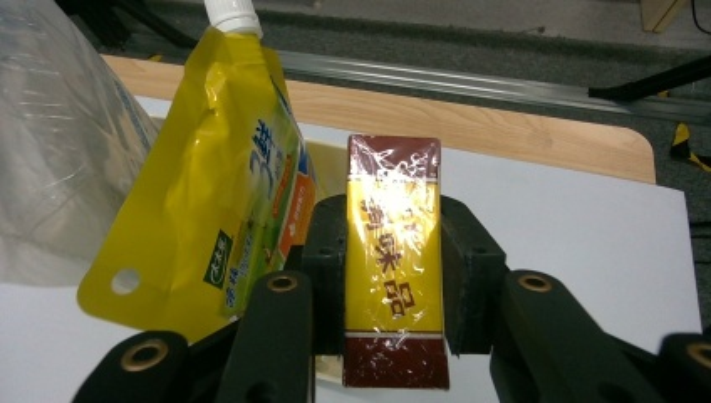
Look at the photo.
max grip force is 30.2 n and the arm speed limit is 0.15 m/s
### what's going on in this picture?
a black gripper is holding a small shiny-wrapped box above a white surface, with a yellow pouch and some clear plastic off to the left.

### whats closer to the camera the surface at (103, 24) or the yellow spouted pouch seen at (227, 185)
the yellow spouted pouch seen at (227, 185)

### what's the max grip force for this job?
the max grip force is 30.2 n.

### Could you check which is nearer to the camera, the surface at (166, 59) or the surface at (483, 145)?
the surface at (483, 145)

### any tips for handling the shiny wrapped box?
grip its sides gently, don't crush it

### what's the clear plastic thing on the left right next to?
the yellow pouch with the white cap

